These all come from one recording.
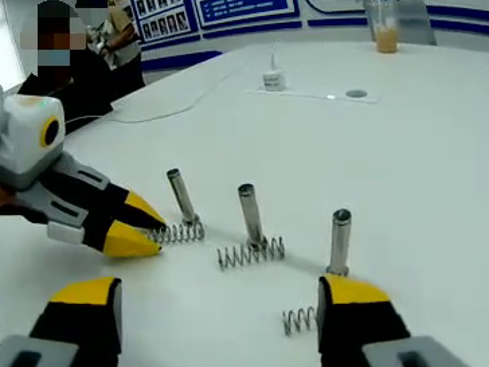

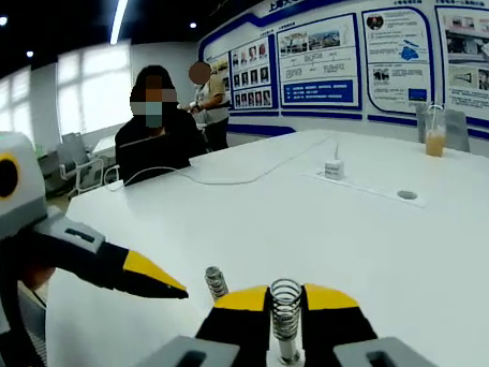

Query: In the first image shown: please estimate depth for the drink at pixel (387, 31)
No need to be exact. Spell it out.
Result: sixty-five centimetres
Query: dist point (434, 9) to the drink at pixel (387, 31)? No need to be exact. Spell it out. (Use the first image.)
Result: one hundred thirty-eight centimetres
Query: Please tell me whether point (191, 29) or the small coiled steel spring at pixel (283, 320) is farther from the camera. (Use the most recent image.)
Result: point (191, 29)
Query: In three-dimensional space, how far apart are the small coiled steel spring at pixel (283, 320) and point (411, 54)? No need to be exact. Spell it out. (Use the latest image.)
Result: two hundred twenty-one centimetres
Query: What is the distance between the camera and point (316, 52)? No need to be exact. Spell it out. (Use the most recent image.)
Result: two hundred fourteen centimetres
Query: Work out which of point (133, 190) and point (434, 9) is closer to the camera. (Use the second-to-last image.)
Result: point (133, 190)
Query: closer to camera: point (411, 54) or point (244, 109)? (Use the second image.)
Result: point (411, 54)
